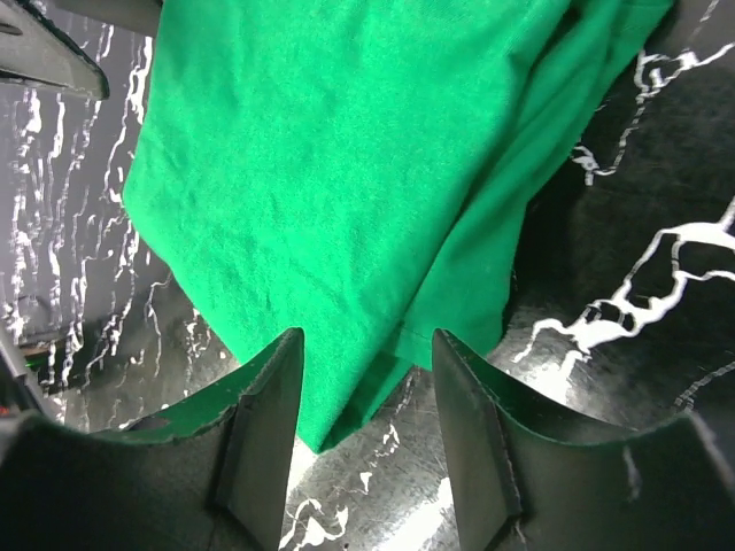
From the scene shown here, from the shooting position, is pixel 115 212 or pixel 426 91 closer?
pixel 426 91

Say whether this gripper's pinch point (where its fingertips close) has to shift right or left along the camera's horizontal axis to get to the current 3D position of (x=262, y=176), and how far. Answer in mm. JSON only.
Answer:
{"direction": "left", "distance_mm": 49}

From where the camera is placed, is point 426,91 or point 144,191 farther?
point 144,191

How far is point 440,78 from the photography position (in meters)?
0.147

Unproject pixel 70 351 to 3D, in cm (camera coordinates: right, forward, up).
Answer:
(-30.1, 44.5, -7.1)

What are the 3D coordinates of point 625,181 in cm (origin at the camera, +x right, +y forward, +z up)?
(8.4, 14.7, 3.3)

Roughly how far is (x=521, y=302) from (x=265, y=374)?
0.109 metres

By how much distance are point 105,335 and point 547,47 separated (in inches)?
15.99

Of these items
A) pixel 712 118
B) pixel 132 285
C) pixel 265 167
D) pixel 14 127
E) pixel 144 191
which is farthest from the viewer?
pixel 14 127

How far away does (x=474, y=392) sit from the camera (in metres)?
0.092

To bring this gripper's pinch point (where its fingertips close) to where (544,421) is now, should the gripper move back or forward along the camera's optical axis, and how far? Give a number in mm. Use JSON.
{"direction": "back", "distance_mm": 75}

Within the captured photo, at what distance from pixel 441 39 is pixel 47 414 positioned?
0.588m

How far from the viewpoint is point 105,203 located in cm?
36.0

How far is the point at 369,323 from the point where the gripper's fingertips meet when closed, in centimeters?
2.4

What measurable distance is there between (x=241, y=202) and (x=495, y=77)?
0.132 metres

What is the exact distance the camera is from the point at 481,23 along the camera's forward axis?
134 millimetres

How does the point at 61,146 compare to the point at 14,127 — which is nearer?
the point at 61,146

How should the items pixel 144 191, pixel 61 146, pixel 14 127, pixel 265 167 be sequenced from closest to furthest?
pixel 265 167 < pixel 144 191 < pixel 61 146 < pixel 14 127

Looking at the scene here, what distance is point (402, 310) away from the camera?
166mm

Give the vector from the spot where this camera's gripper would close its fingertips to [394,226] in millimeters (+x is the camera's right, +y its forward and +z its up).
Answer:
(10, 13, 39)

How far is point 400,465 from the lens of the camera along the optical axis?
0.720ft

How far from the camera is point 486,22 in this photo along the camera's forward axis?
13.3 centimetres

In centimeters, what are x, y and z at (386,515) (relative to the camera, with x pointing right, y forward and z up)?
(0.7, 22.9, -12.1)

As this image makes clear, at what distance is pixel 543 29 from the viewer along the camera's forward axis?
124 mm

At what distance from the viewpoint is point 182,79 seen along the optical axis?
23.7 centimetres

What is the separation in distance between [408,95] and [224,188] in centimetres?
11.1

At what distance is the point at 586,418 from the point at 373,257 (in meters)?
0.104
